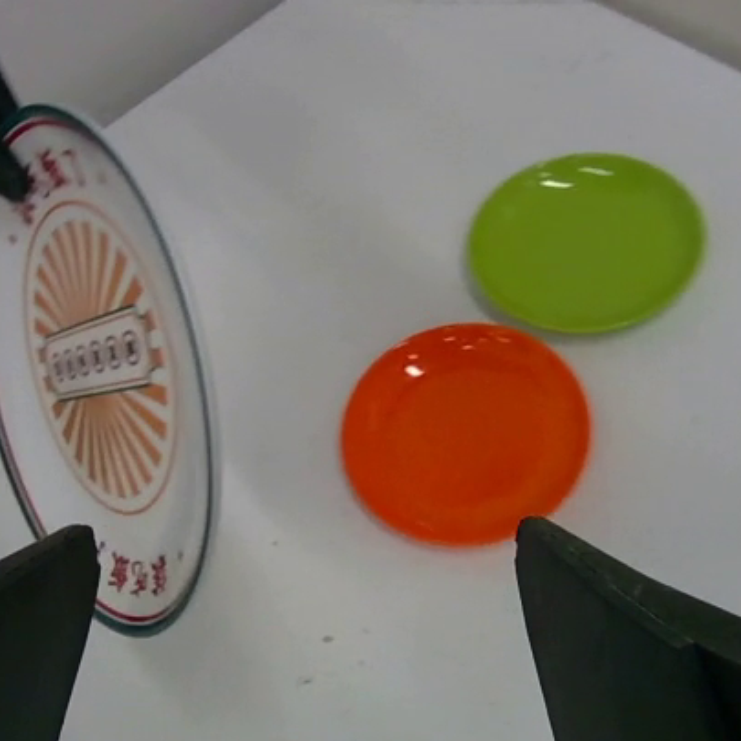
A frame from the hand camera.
For the fingertips to be even with the patterned plate near [90, 352], the arm must advance 10.5 cm.
For the fingertips to be even with the lime green plate near [590, 238], the arm must advance 33.8 cm.
For the fingertips to be even with the orange plate near [463, 440], the arm must advance 20.7 cm.
The left-right offset of the lime green plate near [590, 238] with respect to the end effector is 18.3 cm to the right.
Lining my fingers up with the patterned plate near [90, 352] takes a sideways move of 7.8 cm to the left.
